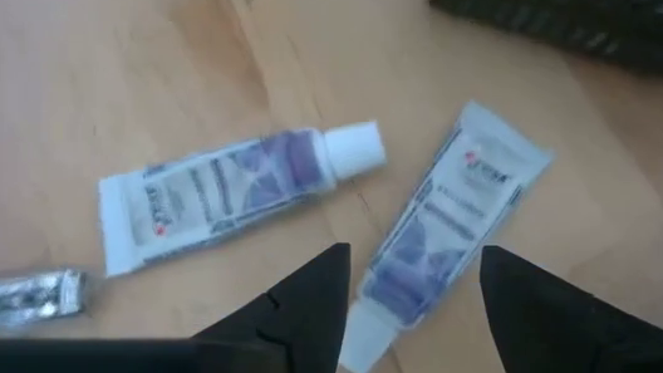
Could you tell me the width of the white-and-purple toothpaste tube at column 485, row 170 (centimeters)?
2.7 centimeters, roughly.

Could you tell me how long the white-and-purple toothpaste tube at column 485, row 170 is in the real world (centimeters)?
10.2 centimeters or so.

